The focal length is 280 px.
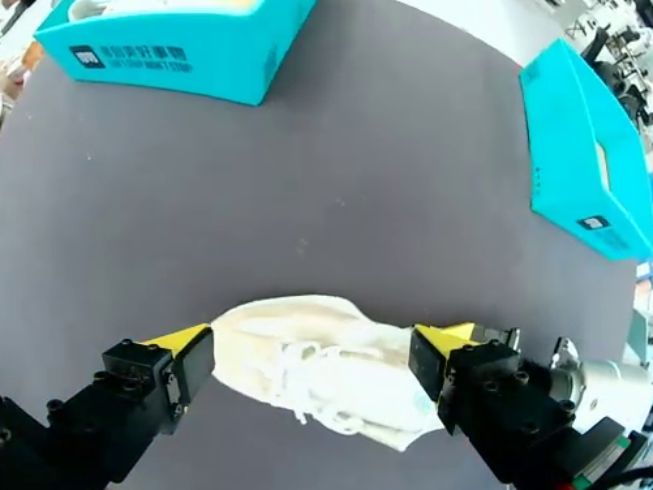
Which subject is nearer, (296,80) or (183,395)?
(183,395)

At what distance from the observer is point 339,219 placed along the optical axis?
11.38 inches

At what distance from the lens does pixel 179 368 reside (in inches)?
2.88

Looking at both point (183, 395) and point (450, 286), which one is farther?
point (450, 286)

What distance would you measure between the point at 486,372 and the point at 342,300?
0.211m

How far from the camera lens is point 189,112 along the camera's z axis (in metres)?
0.275

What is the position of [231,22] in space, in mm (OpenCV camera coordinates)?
(-74, -176, 157)

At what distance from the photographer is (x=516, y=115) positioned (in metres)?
0.351

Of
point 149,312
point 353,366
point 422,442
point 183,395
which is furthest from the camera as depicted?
point 422,442

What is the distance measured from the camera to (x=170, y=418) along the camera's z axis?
62 millimetres

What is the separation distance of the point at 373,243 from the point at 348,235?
0.028 meters

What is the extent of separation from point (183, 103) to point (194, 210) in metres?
0.143

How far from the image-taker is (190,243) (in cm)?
26.5

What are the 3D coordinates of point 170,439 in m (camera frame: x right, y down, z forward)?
(-0.188, 0.249, 0.238)

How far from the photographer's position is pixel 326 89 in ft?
0.989

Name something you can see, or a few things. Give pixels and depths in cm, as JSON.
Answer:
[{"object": "shoe", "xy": [329, 368], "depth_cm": 19.1}]

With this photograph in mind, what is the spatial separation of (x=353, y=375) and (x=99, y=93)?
48.1cm

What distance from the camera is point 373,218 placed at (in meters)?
0.295
